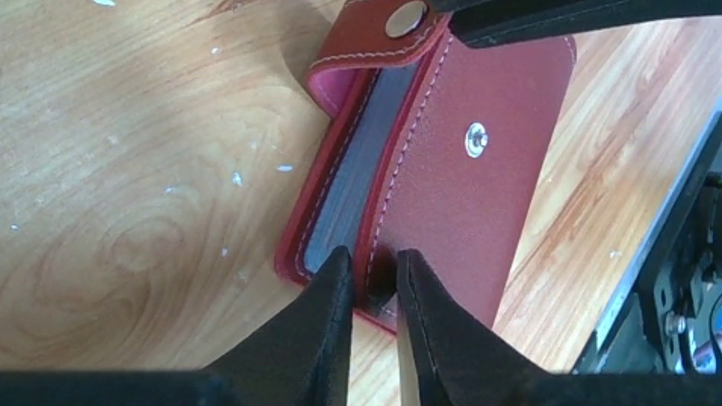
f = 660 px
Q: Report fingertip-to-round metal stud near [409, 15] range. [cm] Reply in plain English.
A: That's about 5.4 cm.
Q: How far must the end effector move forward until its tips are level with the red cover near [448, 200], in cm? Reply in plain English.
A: Something like 1.8 cm.
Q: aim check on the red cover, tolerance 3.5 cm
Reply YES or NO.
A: YES
